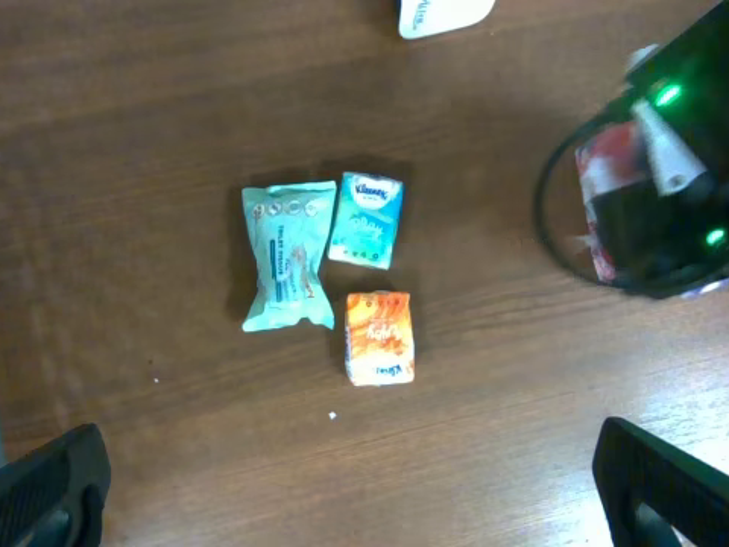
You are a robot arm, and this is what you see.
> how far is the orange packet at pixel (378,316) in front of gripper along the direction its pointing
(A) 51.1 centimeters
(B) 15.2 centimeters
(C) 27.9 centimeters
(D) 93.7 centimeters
(C) 27.9 centimeters
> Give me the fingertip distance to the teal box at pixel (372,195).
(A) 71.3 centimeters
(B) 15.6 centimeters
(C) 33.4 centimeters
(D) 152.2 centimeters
(C) 33.4 centimeters
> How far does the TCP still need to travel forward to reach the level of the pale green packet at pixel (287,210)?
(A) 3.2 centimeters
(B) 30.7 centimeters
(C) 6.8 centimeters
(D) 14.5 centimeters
(B) 30.7 centimeters
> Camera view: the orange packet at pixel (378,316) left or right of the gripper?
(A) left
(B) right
(B) right
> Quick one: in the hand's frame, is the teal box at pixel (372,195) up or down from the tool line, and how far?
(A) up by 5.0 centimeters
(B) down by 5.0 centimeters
(B) down by 5.0 centimeters
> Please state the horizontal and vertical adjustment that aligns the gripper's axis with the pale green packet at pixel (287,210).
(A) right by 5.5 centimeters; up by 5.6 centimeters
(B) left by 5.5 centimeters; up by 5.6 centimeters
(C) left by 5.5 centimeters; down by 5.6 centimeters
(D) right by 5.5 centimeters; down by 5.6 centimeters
(C) left by 5.5 centimeters; down by 5.6 centimeters
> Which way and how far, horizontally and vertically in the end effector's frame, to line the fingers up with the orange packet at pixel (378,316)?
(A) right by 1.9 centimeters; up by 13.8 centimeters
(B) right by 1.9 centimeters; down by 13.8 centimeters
(B) right by 1.9 centimeters; down by 13.8 centimeters
